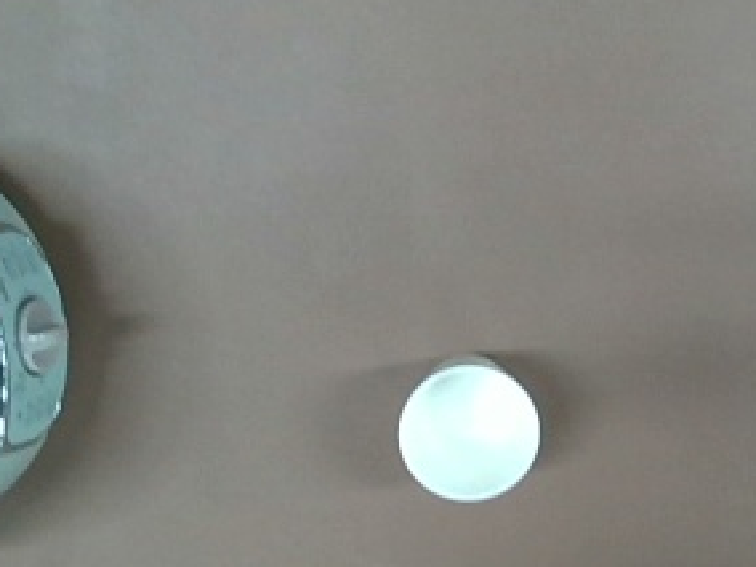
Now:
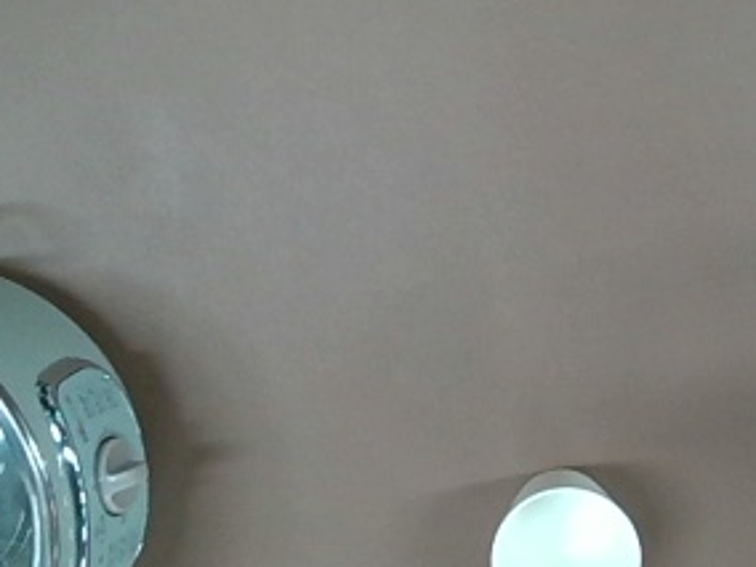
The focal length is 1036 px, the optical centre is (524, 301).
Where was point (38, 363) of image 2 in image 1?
out of view
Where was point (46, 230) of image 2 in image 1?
out of view
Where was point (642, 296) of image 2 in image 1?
[555, 194]
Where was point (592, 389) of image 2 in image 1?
[502, 280]
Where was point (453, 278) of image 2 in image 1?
[374, 166]
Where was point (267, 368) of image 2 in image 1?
[188, 244]
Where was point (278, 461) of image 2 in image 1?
[196, 335]
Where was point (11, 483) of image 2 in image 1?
out of view
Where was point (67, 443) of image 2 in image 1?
out of view
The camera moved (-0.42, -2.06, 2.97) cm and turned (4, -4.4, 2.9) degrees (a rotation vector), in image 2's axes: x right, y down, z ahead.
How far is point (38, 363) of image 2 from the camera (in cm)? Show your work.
Match in image 1: out of view, so can't triangulate
Depth ≈ 52.4 cm
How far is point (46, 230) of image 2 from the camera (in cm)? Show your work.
Match in image 1: out of view, so can't triangulate
Depth ≈ 60.6 cm
